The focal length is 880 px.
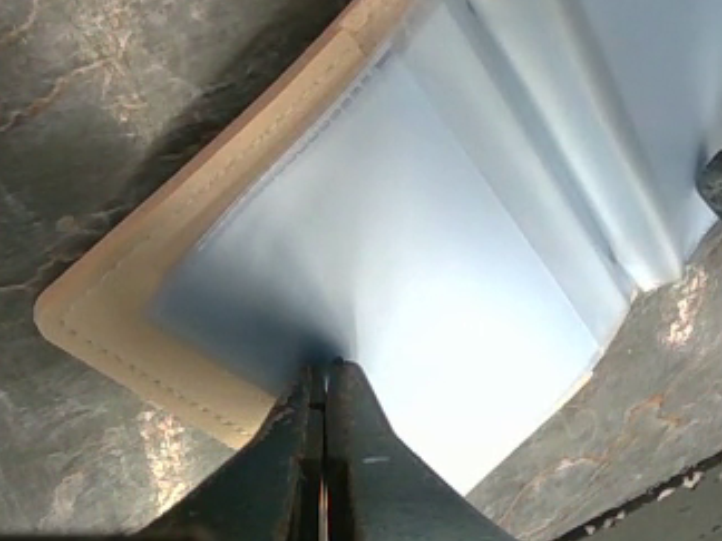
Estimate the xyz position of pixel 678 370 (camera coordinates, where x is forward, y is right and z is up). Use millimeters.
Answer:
(228, 82, -26)

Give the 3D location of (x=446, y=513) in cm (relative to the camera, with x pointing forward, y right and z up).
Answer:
(8.5, 0.8, -2.3)

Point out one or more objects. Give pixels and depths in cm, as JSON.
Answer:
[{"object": "beige cover", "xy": [112, 337], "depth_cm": 12.5}]

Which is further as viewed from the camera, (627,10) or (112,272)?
(627,10)

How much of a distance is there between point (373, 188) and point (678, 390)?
0.450 ft

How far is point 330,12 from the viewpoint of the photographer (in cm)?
12.0

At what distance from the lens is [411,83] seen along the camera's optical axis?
5.07 inches

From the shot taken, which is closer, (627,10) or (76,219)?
(76,219)

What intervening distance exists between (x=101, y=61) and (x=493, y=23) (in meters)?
0.059

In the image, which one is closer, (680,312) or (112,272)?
(112,272)

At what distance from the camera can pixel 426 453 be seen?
177 mm

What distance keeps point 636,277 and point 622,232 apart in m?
0.016

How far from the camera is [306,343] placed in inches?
5.62

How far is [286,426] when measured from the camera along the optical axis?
11.2cm

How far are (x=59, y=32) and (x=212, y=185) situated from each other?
0.029 metres

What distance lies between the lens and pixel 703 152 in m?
0.171

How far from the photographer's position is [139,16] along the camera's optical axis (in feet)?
0.347

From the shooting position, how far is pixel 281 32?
0.117m
